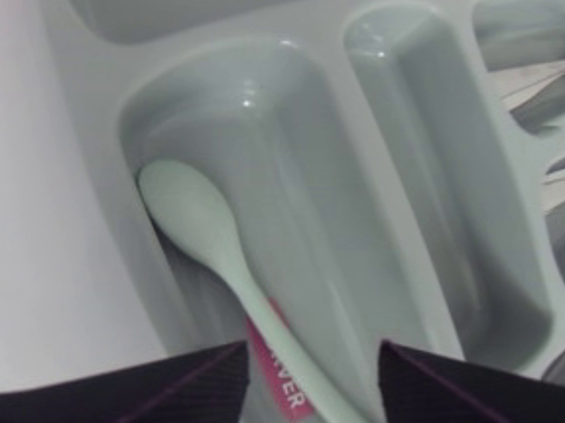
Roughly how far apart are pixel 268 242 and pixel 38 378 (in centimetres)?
8.8

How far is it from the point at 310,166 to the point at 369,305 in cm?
4.7

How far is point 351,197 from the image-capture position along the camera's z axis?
0.125 meters

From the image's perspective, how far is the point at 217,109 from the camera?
5.51 inches

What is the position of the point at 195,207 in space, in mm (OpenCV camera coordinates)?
(-25, -1, 130)

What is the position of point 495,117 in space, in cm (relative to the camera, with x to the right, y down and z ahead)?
(6.8, -3.2, 13.2)

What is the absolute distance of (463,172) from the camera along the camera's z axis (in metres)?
0.148

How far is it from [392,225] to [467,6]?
0.271 ft

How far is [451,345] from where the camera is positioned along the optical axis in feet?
0.399

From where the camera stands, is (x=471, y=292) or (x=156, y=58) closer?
(x=156, y=58)

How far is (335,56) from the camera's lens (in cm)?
11.9

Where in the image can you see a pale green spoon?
[205,225]

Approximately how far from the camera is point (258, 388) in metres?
0.139

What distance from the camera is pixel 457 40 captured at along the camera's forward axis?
0.429 ft

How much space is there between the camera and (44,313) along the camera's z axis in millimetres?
124

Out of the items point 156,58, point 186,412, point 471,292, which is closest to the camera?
point 186,412

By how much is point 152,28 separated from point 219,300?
95 mm

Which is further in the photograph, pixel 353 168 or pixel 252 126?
pixel 252 126
